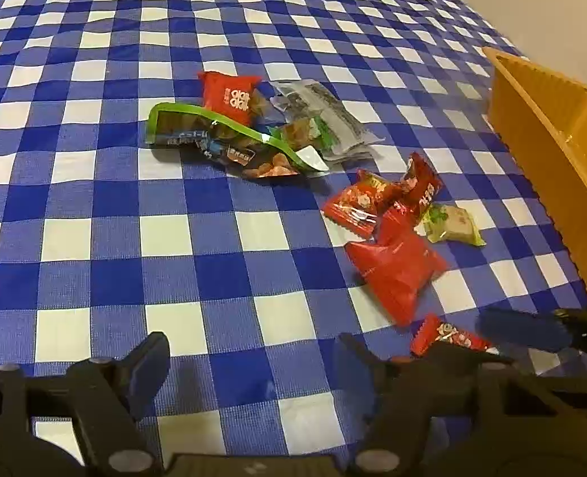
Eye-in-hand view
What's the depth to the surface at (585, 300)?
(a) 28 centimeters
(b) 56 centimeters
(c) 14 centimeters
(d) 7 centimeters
a

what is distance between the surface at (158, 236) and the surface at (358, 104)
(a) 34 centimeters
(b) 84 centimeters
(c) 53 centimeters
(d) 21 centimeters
d

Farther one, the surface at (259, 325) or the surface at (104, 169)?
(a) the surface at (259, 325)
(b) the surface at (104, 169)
b

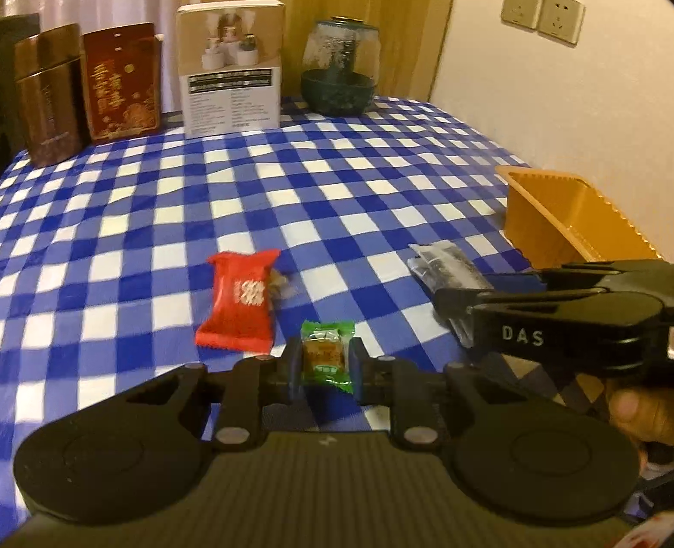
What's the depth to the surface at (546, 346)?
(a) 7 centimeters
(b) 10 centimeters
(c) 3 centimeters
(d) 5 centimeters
b

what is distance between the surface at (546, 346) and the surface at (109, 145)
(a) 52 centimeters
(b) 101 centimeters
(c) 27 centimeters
a

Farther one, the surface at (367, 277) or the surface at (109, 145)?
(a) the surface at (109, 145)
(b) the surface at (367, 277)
a

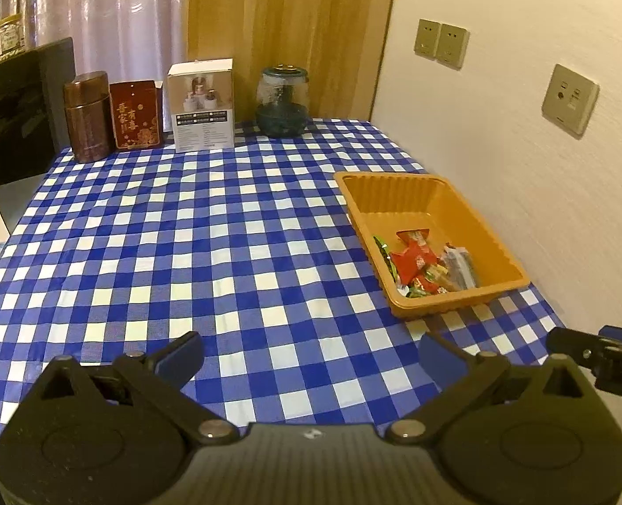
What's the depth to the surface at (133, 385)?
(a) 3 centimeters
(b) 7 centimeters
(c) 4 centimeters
b

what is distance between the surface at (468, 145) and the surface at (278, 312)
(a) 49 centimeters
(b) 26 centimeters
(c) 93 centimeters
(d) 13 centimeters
a

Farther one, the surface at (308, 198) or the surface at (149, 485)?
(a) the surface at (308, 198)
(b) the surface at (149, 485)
a

